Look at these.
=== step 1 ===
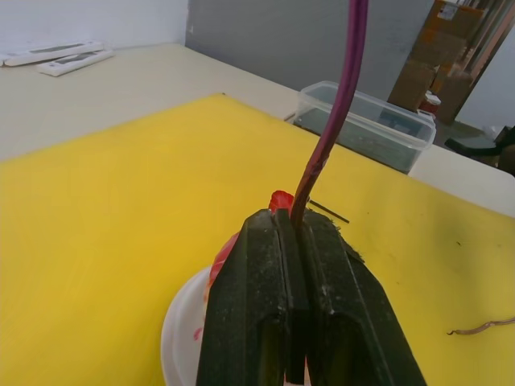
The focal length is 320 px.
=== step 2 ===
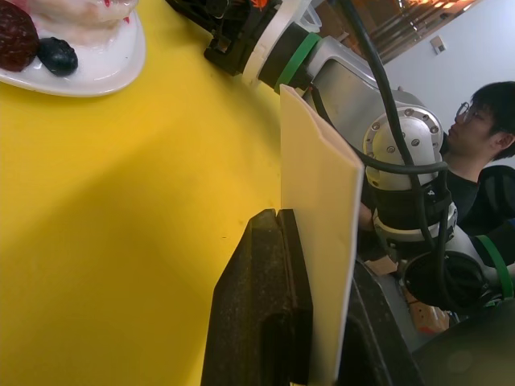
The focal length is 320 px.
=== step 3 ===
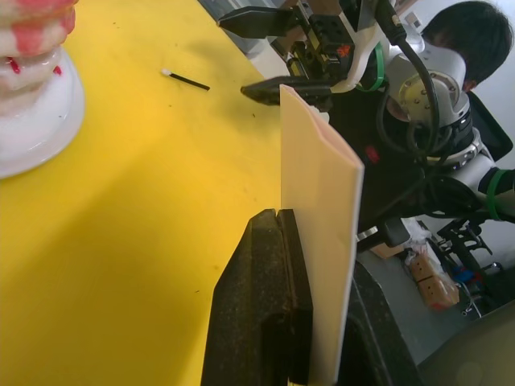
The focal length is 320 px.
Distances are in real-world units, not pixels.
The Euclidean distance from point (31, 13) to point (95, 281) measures 9.0 cm.
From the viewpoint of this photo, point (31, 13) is 9.2 cm away.
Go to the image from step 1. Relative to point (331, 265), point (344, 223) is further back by 24.1 cm.
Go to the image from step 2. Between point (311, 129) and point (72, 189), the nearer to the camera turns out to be point (311, 129).
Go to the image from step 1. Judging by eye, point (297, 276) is 6.4 cm from the camera.
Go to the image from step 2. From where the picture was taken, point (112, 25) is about 13.3 cm away.
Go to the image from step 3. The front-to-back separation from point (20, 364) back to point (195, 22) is 24.4 cm.
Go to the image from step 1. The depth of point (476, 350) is 21.7 cm.
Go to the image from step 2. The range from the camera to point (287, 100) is 8.2 cm.
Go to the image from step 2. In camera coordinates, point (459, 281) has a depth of 25.4 cm.
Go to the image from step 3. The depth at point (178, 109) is 22.6 cm.
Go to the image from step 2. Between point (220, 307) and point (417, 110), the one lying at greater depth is point (417, 110).
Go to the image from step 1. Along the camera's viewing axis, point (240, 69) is 71.4 cm out.
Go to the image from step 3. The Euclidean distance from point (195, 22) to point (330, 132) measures 33.3 cm.
